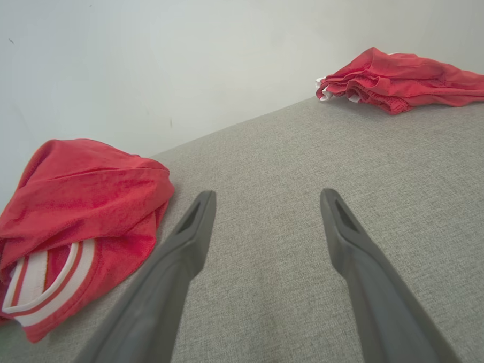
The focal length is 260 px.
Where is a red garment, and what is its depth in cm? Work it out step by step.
Location: (71, 238)
Endpoints: (8, 203), (98, 296)
Size in pixels = √((98 - 8)² + (296 - 203)²) = 129 px
Actual size ≈ 9.8 cm
Distance from the camera = focal length · actual size / size in pixels = 260 · 9.8 / 129 = 19.8 cm
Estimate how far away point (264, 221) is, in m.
0.218
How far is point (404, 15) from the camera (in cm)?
52.8
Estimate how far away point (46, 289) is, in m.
0.176
